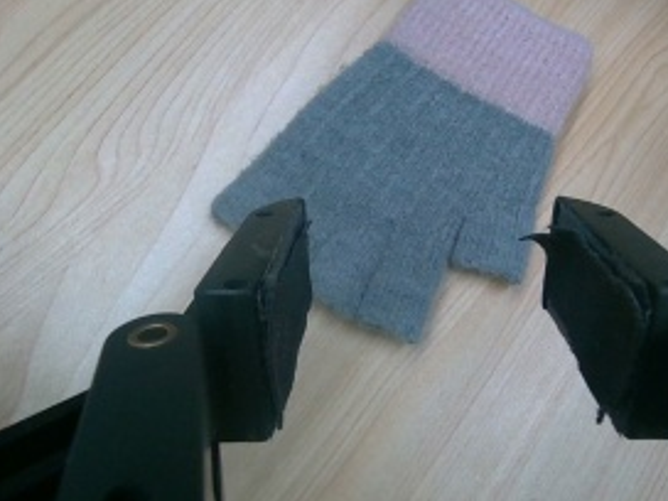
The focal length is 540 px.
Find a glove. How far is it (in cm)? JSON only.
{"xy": [413, 153], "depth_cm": 21.4}
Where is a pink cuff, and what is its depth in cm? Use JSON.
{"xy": [467, 33], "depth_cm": 23.8}
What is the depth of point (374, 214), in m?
0.20
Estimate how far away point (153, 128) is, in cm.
21.4
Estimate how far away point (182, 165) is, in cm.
21.0
